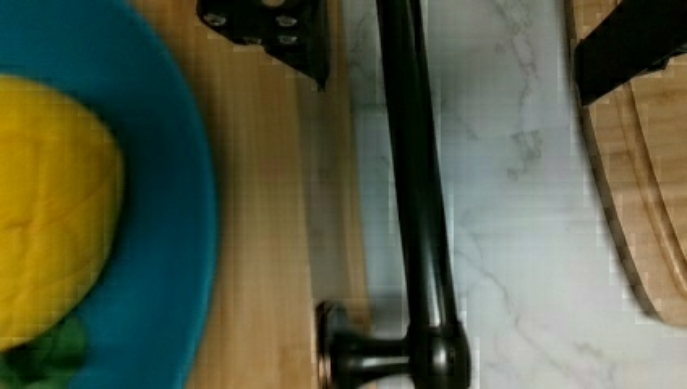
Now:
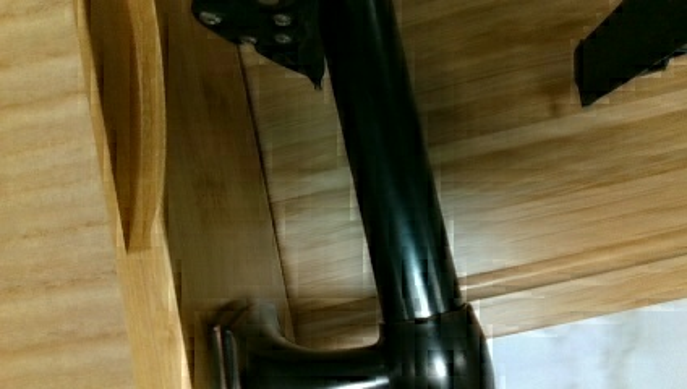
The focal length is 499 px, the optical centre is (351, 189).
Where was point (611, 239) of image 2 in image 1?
out of view
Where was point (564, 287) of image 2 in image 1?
out of view
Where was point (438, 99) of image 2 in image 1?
out of view
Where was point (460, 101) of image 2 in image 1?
out of view
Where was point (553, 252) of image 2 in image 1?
out of view
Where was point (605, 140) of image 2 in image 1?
out of view
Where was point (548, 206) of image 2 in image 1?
out of view
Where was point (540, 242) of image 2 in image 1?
out of view
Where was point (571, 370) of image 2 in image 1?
out of view
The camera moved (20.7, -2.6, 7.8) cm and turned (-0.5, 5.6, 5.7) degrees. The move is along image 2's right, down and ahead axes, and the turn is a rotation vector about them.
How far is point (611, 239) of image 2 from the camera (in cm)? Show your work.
In image 1: out of view, so can't triangulate
Depth ~ 19.2 cm
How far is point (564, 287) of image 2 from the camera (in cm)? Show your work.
In image 1: out of view, so can't triangulate
Depth ~ 19.3 cm
